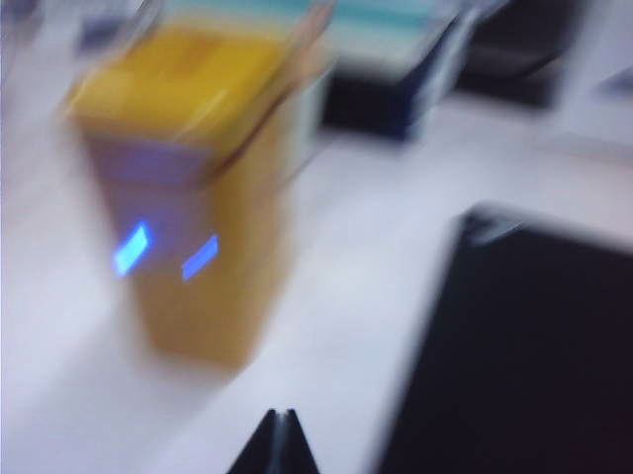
what is distance of the spot at pixel x=113, y=100 to the camera
I need it in inches.
5
Out of the blurred yellow tin at pixel x=199, y=197 and the black mat at pixel x=524, y=356, which one is the farther away?
black mat
Of the spot at pixel x=156, y=288 and the spot at pixel x=520, y=350, is the latter farther from the camera?
yes
distance camera the spot at pixel x=119, y=413
I need it in inches.
8
Depth of the spot at pixel x=600, y=355 from the viewer in inches?
9
Looking at this photo, what's the depth of the spot at pixel x=181, y=371 in inches?
9
Say the depth of the spot at pixel x=211, y=447. I need it in inches.
8
